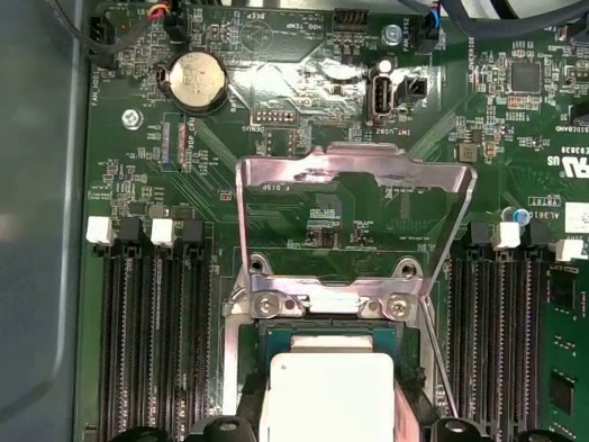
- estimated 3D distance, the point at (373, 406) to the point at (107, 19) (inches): 6.5
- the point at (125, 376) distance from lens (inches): 6.3
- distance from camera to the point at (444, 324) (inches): 6.4
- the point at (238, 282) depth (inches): 6.4
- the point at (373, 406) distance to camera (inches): 5.9
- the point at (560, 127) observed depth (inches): 6.5
